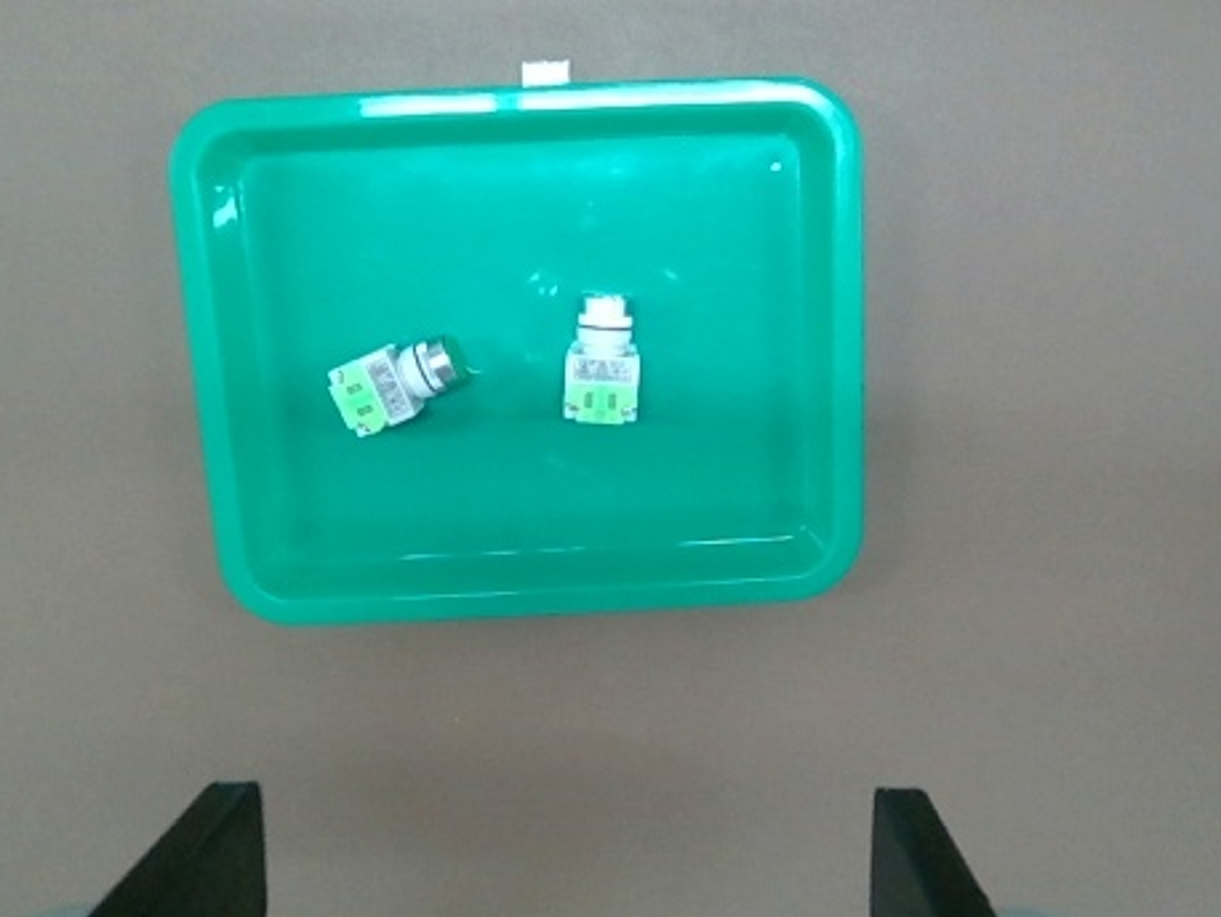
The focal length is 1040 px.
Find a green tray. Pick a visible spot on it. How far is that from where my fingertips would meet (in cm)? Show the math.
Where the fingertips would meet: pixel (572, 810), depth: about 16.4 cm
Green tray: pixel (347, 222), depth: about 52.8 cm
Ahead = object depth - fingertip depth = 52.8 - 16.4 = 36.4 cm
Right of the fingertips: about -13.8 cm
Down from the fingertips: about -16.3 cm
Total distance = sqrt(ahead^2 + right^2 + down^2) = sqrt(36.4^2 + (-13.8)^2 + (-16.3)^2) = 42.2 cm
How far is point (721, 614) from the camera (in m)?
0.577
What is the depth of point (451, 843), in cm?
60.0
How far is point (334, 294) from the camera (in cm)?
53.5
